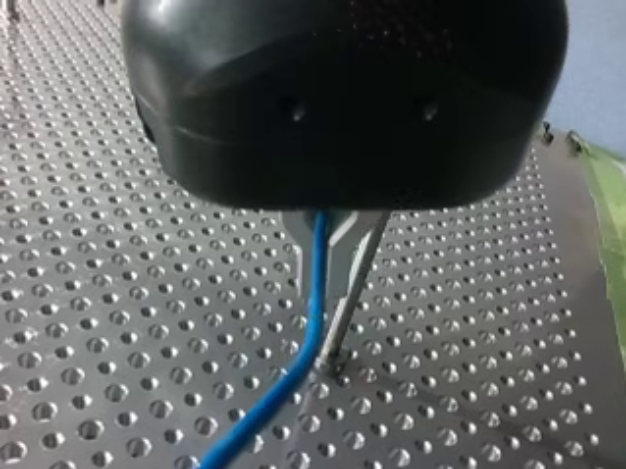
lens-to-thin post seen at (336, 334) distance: 27.6 centimeters
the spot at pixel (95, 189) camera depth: 36.1 centimeters
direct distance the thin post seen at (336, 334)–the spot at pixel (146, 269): 10.9 centimeters
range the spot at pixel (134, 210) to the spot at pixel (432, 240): 19.7 centimeters
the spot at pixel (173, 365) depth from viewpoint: 26.2 centimeters
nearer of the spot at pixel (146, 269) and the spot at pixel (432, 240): The spot at pixel (146, 269)
